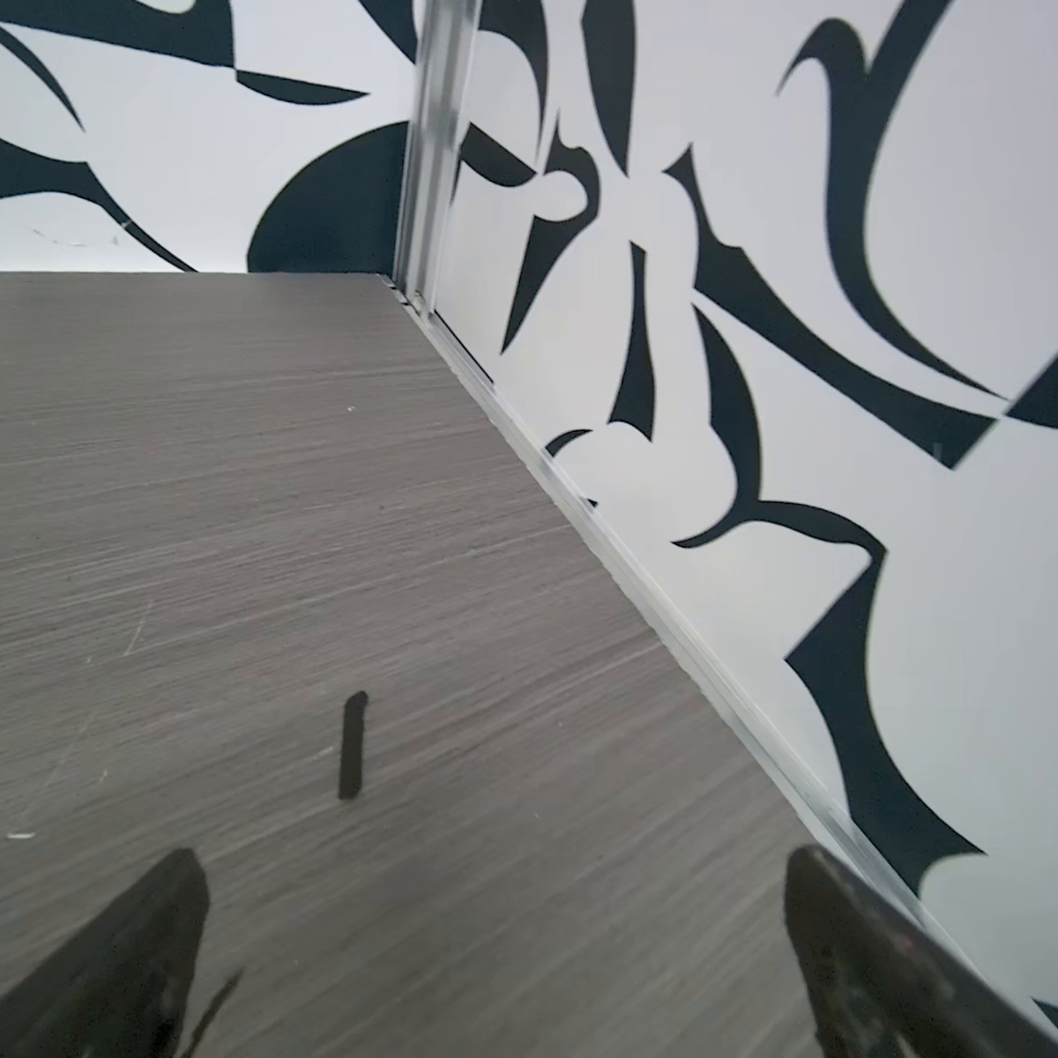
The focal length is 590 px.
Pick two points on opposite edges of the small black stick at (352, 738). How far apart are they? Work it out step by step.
Real size ≈ 4.1 cm
Opposite edges: (349, 798), (356, 692)
Size in the image = √((356 - 349)² + (798 - 692)²) = 106 px
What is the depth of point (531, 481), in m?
0.393
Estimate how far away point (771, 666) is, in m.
0.340
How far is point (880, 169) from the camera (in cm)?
24.6
